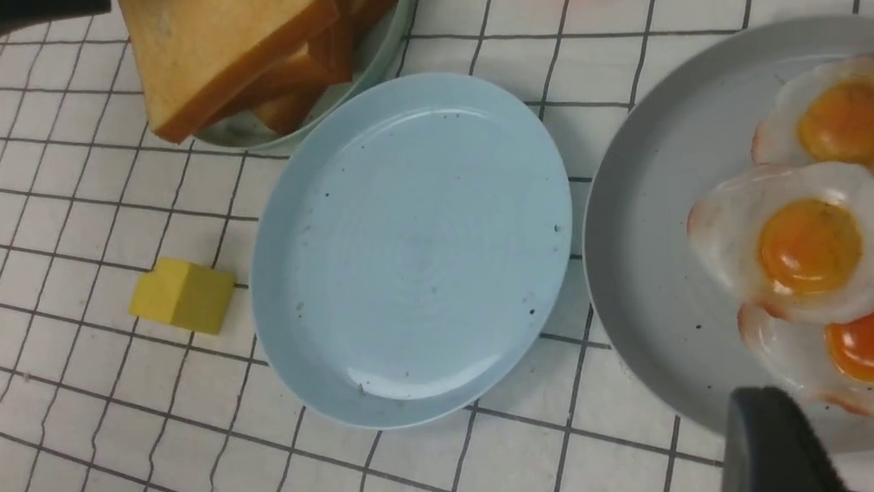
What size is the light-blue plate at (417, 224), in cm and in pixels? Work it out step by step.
Actual size ≈ 18.5 cm
Opposite edges: (329, 416), (494, 86)
Size in the image = √((494 − 329)² + (416 − 86)²) = 369 px
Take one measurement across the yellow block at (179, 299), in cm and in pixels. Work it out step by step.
Actual size ≈ 3.4 cm
Opposite edges: (173, 325), (190, 263)
Size in the image = √((190 − 173)² + (325 − 263)²) = 64 px
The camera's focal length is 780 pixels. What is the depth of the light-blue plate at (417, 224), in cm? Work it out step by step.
Distance = focal length × actual size ÷ size in the image = 780 × 18.5 ÷ 369 = 39.1 cm
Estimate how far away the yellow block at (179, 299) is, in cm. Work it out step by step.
Distance = focal length × actual size ÷ size in the image = 780 × 3.4 ÷ 64 = 41.4 cm
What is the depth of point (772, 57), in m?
0.353
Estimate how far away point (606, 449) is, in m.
0.342
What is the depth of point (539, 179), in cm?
38.8
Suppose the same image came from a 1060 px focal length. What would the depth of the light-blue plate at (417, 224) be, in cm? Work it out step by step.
Distance = focal length × actual size ÷ size in the image = 1060 × 18.5 ÷ 369 = 53.1 cm
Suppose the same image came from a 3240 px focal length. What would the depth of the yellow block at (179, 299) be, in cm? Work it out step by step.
Distance = focal length × actual size ÷ size in the image = 3240 × 3.4 ÷ 64 = 172.1 cm
